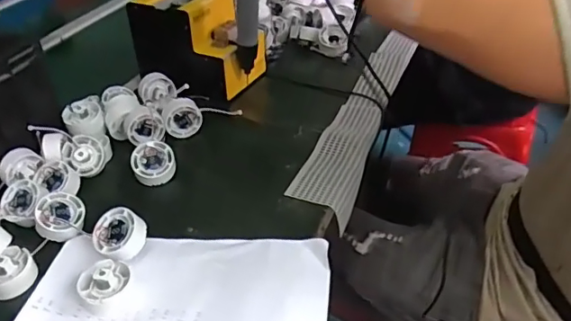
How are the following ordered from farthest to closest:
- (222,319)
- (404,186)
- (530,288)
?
(404,186)
(530,288)
(222,319)

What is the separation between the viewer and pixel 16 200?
589mm

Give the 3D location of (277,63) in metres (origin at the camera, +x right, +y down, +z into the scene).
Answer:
(-0.016, -0.181, 0.957)

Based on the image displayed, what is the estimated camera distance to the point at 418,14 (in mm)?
407

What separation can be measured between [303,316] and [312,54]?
0.59 m

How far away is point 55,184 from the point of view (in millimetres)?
624

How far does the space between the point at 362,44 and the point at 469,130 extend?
456mm

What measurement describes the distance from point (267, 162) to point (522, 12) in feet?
1.40

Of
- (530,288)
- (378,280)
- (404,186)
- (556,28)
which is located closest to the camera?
(556,28)

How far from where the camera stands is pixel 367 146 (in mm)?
710

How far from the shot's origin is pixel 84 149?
0.65m

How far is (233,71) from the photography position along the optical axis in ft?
2.62

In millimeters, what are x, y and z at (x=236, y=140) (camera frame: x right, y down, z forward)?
(-74, -29, 758)

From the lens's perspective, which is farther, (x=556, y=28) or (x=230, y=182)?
(x=230, y=182)

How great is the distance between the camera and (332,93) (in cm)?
84.8

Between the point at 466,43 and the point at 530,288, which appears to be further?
the point at 530,288

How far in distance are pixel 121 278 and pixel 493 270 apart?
46.5cm

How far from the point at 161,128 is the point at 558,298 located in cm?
54.3

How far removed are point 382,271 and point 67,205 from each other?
42.0 cm

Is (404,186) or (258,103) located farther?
(404,186)

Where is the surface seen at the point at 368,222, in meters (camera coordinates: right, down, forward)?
(0.124, 0.094, 0.784)

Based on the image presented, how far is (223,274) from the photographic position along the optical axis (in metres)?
0.51

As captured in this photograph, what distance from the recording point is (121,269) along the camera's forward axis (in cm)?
50.6
